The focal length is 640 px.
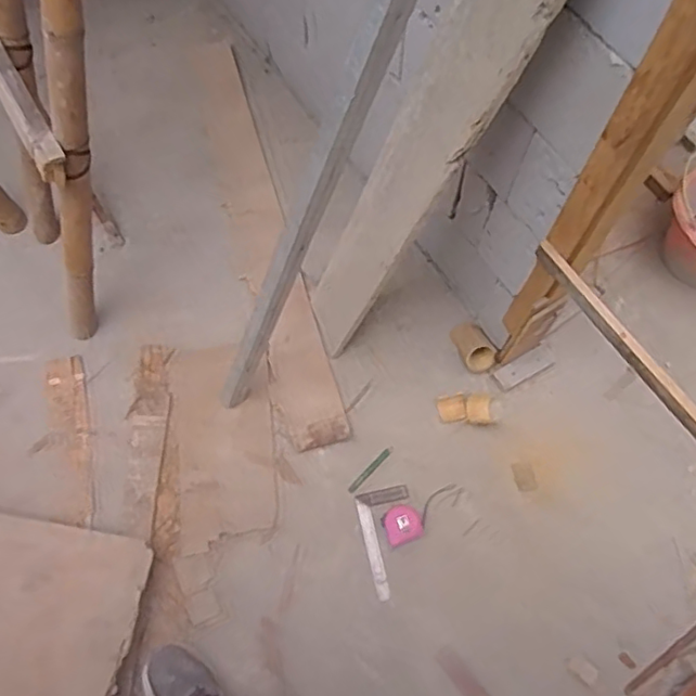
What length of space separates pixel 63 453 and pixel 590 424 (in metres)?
1.165

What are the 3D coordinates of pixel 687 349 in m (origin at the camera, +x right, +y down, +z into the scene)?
(0.828, 0.004, 1.569)

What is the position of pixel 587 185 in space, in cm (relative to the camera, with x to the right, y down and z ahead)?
(34.4, -23.4, 92.8)

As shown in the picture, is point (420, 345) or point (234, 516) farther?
point (420, 345)

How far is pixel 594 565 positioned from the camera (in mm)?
1346

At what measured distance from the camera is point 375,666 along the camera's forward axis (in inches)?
49.84

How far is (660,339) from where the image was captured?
1.575 metres

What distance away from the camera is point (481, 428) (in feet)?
4.730

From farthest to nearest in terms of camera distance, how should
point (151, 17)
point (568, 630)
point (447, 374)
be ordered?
point (151, 17)
point (447, 374)
point (568, 630)

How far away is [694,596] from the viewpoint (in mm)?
1303

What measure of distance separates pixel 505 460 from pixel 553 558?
22.4 cm

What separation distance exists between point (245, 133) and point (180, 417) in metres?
0.798

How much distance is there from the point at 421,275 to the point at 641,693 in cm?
98.6

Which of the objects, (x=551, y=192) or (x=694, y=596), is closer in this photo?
(x=551, y=192)

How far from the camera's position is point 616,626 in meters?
1.291

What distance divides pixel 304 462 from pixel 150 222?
2.507 feet

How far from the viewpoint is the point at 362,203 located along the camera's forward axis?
1222 mm

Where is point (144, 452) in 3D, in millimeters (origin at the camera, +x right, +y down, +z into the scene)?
(-440, 226, 1394)

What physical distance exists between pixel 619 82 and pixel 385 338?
32.49 inches

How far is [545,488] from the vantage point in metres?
1.402

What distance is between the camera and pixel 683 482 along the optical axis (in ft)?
4.552

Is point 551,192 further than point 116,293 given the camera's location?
No

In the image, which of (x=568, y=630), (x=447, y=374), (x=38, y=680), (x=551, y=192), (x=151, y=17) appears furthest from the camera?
(x=151, y=17)
